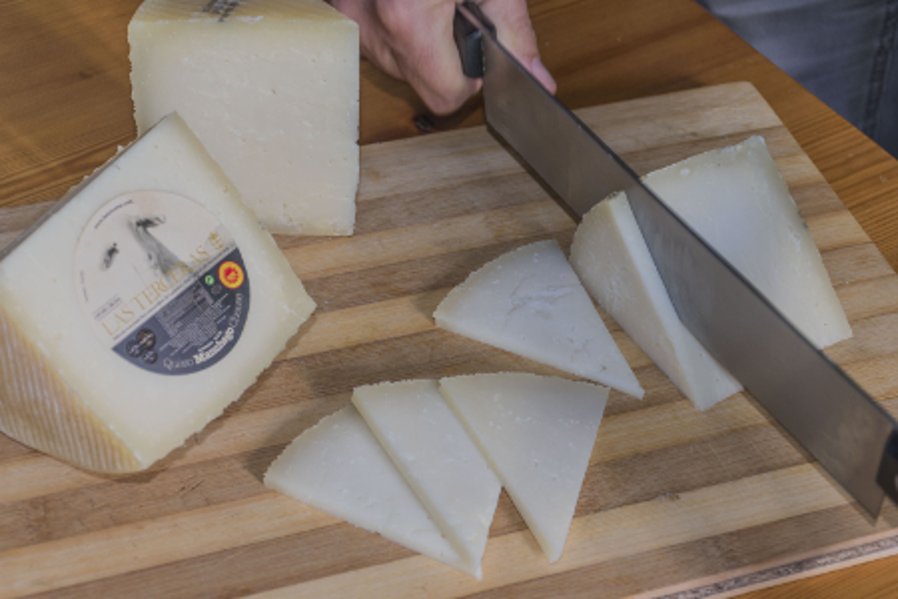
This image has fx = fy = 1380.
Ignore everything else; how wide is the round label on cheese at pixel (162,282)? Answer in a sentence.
The round label on cheese at pixel (162,282) is approximately 84mm in width.
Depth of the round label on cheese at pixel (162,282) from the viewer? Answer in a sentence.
The depth of the round label on cheese at pixel (162,282) is 604mm.
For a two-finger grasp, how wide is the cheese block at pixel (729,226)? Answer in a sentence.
The estimated width of the cheese block at pixel (729,226) is 108mm.
